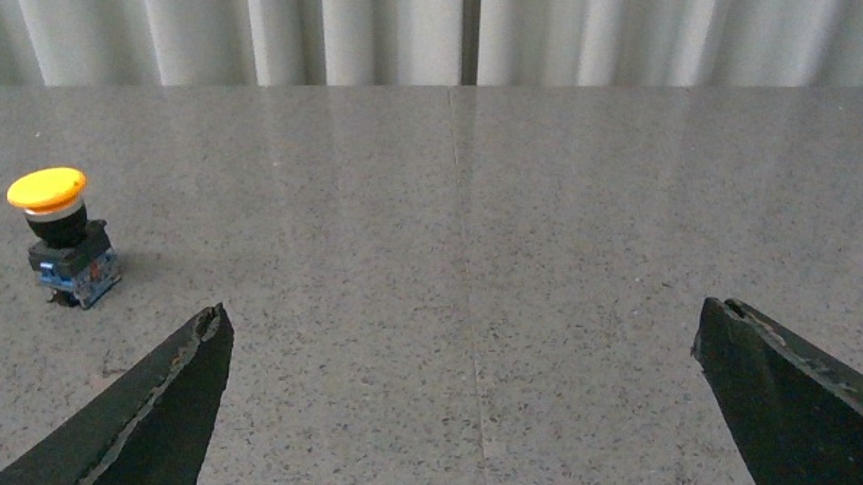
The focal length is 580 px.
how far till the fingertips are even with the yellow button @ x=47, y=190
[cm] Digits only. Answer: 19.2
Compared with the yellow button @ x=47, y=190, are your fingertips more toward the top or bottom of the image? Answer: Bottom.
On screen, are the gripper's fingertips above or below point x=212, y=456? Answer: Above.
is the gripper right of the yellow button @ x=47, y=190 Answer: Yes.
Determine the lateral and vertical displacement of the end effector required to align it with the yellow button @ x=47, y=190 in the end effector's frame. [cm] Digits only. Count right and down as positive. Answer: (-20.0, 8.6)
